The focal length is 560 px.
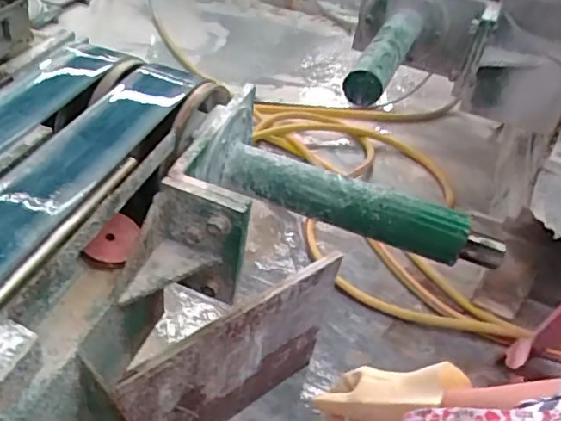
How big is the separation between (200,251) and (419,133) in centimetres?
179.2

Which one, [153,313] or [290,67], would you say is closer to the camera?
[153,313]

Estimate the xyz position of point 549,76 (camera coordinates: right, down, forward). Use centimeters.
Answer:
(71.7, -37.0, 162.3)

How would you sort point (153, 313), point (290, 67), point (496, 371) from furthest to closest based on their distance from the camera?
point (290, 67), point (496, 371), point (153, 313)

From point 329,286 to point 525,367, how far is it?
0.568m

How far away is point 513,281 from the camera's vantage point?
5.452ft

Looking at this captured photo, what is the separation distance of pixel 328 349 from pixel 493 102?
83.1 cm

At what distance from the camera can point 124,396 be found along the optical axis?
0.933 meters

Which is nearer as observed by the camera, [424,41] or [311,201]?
[311,201]

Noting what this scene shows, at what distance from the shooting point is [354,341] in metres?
1.570

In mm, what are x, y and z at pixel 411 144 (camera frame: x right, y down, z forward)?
(524, -277, 2377)

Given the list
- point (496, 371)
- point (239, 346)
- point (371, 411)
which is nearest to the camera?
point (371, 411)

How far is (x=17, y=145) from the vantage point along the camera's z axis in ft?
2.489

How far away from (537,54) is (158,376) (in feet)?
4.187

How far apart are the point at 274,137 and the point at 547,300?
3.408 ft

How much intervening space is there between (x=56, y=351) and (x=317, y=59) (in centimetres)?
241.7

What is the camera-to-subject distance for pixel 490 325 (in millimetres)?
1635

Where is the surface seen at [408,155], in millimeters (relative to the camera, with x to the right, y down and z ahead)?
(493, -224, 2301)

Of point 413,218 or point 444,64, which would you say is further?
point 444,64

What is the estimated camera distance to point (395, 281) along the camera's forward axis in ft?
5.702

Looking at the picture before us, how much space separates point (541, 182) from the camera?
5.095 feet

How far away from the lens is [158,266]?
0.825m

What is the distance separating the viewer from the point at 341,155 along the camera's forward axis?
89.20 inches
